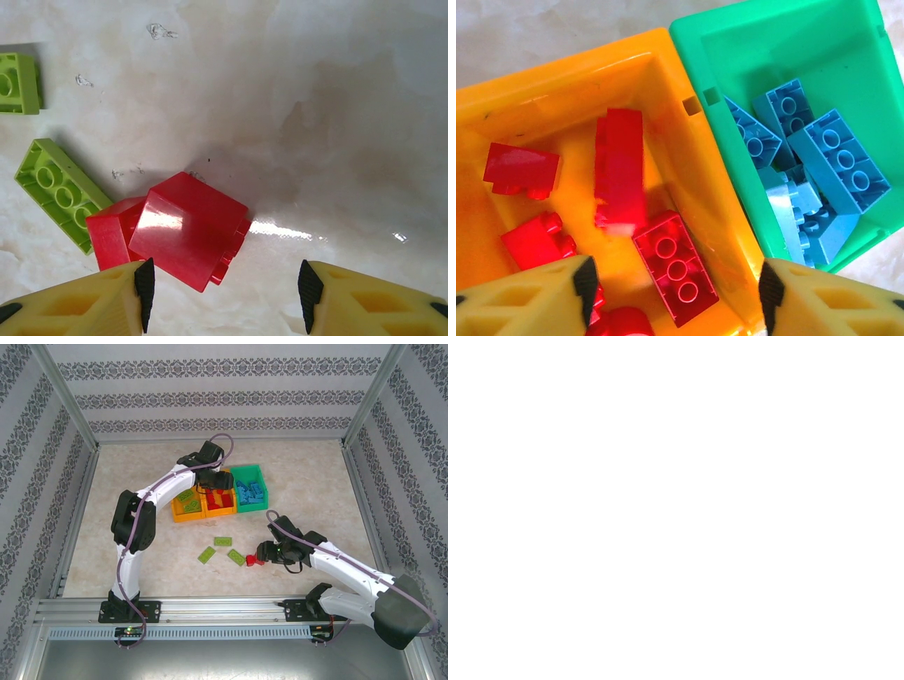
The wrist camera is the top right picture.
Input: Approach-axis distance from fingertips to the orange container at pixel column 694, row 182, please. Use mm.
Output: 51 mm
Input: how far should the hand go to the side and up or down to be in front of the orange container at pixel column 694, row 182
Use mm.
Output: Right: 8 mm, up: 6 mm
